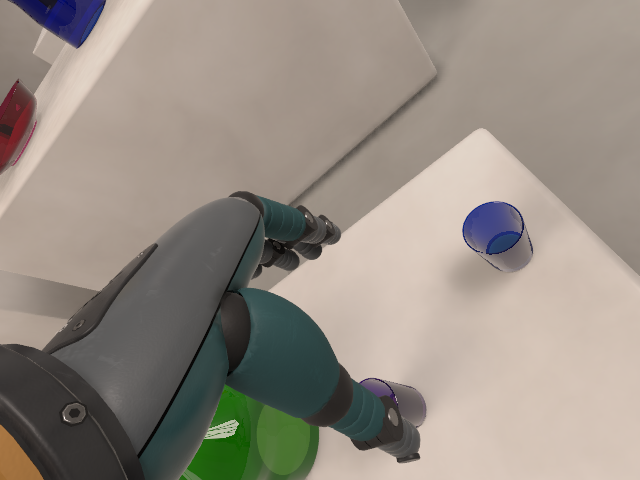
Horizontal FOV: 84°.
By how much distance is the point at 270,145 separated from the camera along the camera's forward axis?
1.216 m

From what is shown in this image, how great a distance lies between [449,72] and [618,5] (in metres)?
0.439

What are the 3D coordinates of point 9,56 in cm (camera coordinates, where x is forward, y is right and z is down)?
(393.2, -343.0, -202.7)

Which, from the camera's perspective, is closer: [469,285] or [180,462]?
[180,462]

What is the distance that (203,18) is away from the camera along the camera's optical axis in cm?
87.8

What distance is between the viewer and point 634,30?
88.6 cm

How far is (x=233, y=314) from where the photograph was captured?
3.75 inches

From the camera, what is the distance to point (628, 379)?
0.378 metres

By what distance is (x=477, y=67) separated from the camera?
113.5 centimetres

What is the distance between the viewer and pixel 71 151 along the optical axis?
3.359ft

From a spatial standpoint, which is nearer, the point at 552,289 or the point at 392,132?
the point at 552,289

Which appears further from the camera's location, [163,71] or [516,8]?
[516,8]

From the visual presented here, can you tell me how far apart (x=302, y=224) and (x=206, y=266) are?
8.2cm

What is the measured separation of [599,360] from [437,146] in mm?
849

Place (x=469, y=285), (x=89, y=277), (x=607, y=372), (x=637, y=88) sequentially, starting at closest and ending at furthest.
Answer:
(x=607, y=372), (x=469, y=285), (x=637, y=88), (x=89, y=277)

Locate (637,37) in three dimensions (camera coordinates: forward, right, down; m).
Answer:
(0.877, 0.782, -0.499)

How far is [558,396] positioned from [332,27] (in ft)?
3.254

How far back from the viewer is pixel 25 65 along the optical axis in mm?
4037

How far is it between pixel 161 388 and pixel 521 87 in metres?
1.220

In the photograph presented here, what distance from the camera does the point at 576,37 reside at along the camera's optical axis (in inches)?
38.21

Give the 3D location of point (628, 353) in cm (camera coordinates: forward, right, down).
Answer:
(38.5, 33.4, 12.3)

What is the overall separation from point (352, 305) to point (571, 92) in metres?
0.839

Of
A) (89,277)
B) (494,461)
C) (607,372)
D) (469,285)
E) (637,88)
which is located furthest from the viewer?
(89,277)
